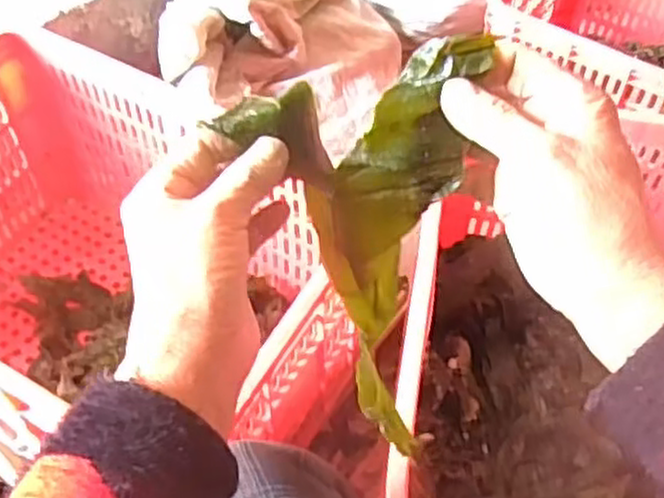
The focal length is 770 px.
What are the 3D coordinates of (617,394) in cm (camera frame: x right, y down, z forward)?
(11.9, 6.0, 32.1)

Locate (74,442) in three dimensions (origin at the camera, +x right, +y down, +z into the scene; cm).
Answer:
(-9.3, 7.0, 27.9)

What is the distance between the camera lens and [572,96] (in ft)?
1.092

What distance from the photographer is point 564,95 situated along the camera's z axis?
0.335m

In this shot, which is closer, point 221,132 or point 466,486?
point 221,132

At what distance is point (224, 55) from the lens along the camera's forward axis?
4.021 feet

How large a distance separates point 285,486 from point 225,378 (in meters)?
0.121

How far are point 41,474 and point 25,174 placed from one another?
826 mm

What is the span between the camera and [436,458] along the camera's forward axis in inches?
31.50

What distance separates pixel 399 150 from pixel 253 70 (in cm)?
89.4

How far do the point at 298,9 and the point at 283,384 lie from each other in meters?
0.719

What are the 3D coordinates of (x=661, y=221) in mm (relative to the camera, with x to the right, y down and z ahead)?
(421, -35, 987)

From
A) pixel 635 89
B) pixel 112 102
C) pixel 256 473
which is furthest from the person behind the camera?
pixel 635 89

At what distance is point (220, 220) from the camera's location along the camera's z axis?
32.0 cm

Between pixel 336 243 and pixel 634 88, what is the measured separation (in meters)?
0.756

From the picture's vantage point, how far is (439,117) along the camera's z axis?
0.347 metres

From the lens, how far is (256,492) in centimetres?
39.8

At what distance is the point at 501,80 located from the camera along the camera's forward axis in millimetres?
347

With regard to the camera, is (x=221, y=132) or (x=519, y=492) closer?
(x=221, y=132)

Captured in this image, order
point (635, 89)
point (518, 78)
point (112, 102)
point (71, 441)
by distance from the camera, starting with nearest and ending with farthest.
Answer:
1. point (71, 441)
2. point (518, 78)
3. point (112, 102)
4. point (635, 89)

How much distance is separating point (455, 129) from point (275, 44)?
0.888m

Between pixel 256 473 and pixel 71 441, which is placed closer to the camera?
pixel 71 441

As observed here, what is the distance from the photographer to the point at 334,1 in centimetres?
130.3
